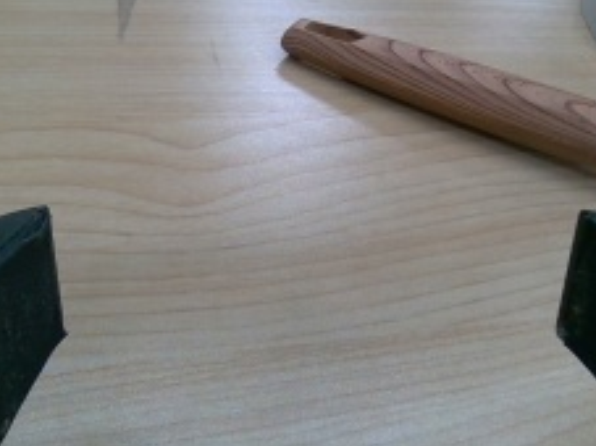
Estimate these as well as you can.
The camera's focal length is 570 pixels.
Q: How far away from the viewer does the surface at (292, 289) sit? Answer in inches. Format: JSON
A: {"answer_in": 5.7}
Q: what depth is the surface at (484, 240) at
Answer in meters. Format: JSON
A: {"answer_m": 0.166}
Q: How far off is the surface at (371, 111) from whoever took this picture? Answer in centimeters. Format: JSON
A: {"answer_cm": 20.1}
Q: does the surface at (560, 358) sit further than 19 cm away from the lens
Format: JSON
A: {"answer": false}
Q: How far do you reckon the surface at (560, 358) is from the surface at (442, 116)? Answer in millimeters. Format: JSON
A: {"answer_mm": 93}
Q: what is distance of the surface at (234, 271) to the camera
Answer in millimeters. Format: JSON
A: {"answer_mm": 147}
